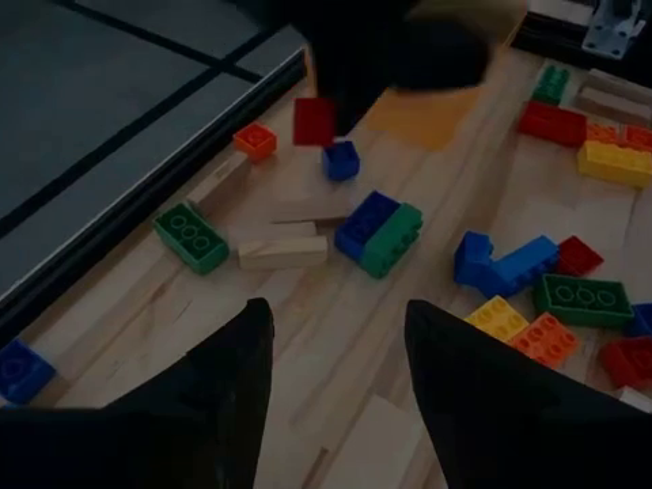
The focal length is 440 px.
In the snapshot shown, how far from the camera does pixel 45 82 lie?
187.8 cm

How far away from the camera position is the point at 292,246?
36.4 cm

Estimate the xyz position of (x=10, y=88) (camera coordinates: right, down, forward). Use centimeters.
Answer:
(-137.8, -67.9, 183.8)

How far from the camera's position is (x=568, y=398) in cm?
6.3

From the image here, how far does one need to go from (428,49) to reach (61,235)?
1483mm

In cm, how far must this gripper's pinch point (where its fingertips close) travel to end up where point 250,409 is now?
3.8

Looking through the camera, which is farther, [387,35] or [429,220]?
[429,220]

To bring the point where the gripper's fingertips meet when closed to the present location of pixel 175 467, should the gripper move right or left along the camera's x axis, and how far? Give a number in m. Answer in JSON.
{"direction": "left", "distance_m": 0.020}

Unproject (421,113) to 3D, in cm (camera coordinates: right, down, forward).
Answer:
(10.3, -14.3, 48.4)

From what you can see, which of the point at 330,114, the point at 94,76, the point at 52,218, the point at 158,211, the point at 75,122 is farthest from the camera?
the point at 94,76

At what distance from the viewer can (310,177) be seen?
0.445 metres

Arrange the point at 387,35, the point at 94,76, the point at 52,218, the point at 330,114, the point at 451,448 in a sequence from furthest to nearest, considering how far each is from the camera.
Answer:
the point at 94,76 > the point at 52,218 > the point at 330,114 > the point at 387,35 > the point at 451,448

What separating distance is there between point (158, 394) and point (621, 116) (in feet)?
2.018

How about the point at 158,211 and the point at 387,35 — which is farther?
the point at 158,211

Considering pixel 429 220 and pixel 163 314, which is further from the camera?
pixel 429 220

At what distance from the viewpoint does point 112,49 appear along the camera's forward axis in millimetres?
2054

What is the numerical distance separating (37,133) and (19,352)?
1742 mm

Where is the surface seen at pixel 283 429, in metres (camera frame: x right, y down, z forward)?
(-0.030, 0.127, 0.297)

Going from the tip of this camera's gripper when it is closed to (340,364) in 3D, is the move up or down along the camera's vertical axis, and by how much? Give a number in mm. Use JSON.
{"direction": "down", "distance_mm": 70}

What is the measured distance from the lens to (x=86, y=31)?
2.142 metres

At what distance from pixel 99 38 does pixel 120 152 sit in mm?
895

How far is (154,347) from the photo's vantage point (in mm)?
326

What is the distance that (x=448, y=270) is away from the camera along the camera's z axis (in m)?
0.386

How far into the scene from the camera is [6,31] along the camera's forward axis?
2100mm

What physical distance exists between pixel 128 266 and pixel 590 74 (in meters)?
0.571

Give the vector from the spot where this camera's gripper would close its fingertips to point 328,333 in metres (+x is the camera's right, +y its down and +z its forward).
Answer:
(-0.003, 0.049, 0.234)

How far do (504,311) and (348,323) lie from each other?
0.120 meters
